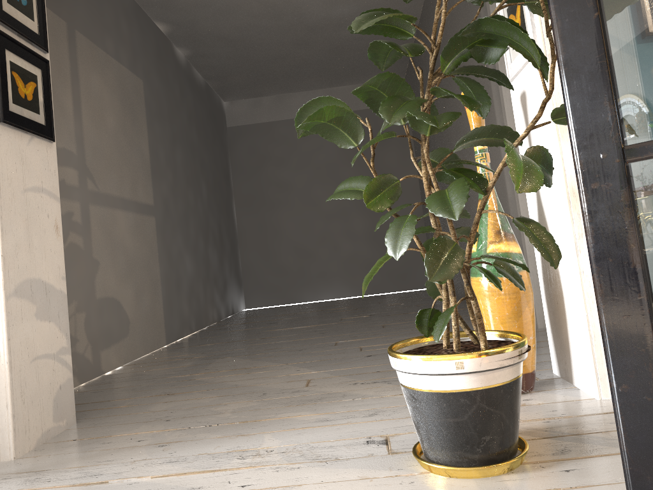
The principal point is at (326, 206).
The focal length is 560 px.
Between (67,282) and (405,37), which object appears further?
(67,282)

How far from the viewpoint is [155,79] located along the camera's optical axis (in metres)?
5.26

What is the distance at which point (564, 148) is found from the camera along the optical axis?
6.20 ft

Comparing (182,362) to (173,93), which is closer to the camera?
(182,362)

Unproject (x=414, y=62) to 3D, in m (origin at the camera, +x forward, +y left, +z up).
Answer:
(6.85, -1.07, 1.75)

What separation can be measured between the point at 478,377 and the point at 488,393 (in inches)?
1.9

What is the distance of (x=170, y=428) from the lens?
208cm

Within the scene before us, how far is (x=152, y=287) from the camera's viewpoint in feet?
14.9

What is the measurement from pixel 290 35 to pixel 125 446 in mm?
4968

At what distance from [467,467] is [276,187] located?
688 cm

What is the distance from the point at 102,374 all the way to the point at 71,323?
0.48m

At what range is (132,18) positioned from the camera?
4.83 meters

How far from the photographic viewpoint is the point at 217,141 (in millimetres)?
7486

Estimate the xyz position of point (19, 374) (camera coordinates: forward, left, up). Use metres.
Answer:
(1.99, 1.08, -0.59)

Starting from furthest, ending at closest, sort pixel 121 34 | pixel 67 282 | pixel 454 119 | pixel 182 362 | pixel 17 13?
pixel 121 34, pixel 182 362, pixel 67 282, pixel 17 13, pixel 454 119

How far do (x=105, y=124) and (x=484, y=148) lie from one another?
292 cm

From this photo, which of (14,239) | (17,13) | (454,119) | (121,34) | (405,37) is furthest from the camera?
(121,34)

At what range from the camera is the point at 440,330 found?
1.37 metres

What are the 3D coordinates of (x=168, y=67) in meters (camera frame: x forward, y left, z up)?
(5.70, 1.59, 1.40)

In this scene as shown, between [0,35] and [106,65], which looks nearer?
[0,35]

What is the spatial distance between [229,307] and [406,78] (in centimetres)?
392

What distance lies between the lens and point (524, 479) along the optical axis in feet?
4.22

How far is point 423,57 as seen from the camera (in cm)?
615
